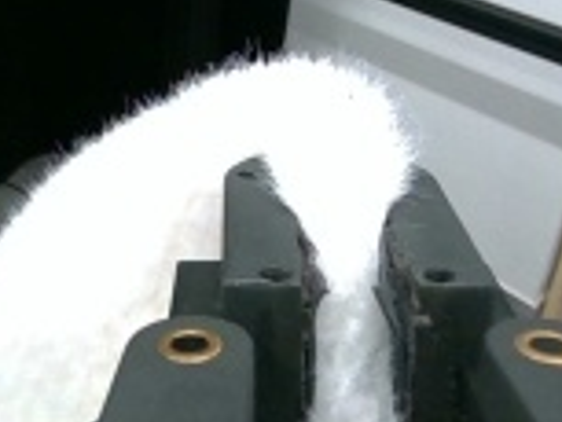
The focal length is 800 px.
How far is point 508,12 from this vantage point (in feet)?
3.499

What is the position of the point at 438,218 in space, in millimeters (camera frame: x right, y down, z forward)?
(18, 1, 94)

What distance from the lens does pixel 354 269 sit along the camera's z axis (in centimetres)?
9.6

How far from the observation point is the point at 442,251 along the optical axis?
0.284 ft

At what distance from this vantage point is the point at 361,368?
9.0cm

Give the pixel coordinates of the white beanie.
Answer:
[86, 262]

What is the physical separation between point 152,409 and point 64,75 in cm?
169.8

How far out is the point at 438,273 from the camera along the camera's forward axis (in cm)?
8.2

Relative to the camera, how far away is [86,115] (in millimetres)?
1776

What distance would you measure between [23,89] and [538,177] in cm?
102.8

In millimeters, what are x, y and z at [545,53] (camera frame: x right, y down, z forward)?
(342, -206, 1035)

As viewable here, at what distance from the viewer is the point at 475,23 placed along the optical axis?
1.094 metres

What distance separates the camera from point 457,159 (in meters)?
1.563
